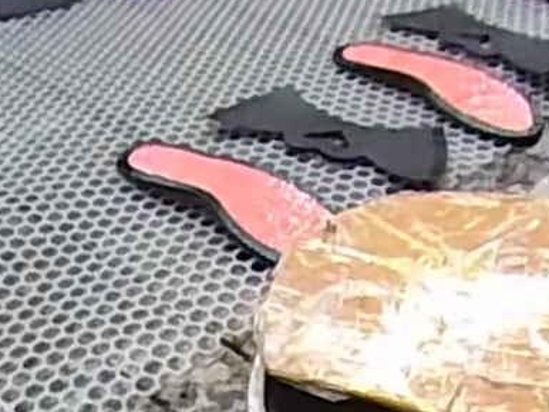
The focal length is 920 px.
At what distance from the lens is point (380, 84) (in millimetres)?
879

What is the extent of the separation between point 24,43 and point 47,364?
0.490 meters

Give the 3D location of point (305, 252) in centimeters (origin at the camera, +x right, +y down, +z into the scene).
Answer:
(1.7, 2.6, 52.0)

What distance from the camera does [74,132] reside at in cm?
82.7

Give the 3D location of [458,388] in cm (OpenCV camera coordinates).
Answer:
(8.6, 8.5, 42.9)

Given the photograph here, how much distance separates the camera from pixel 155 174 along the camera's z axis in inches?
29.08

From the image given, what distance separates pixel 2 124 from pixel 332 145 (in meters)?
0.318

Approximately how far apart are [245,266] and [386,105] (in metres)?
0.275

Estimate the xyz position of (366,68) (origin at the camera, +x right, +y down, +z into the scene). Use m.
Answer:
(0.087, -0.131, 0.891)

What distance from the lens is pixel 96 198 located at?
0.728 meters

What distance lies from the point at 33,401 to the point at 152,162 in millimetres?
257

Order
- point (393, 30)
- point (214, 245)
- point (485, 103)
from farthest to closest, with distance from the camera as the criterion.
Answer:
point (393, 30), point (485, 103), point (214, 245)

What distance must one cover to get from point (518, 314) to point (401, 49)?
1.588 ft

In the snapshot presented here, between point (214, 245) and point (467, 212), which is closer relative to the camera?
point (467, 212)

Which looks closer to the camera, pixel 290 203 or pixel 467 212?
pixel 467 212

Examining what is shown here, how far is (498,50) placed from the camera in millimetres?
912

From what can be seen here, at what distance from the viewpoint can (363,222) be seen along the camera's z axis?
1.756 ft

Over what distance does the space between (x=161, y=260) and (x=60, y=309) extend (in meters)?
0.081

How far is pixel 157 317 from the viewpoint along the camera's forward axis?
61.1cm

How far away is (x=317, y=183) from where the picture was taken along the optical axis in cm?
74.3

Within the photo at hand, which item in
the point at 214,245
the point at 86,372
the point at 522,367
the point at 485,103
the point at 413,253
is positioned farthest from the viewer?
the point at 485,103

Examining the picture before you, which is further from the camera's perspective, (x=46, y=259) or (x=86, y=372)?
(x=46, y=259)

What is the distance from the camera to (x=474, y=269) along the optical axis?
50.1 cm
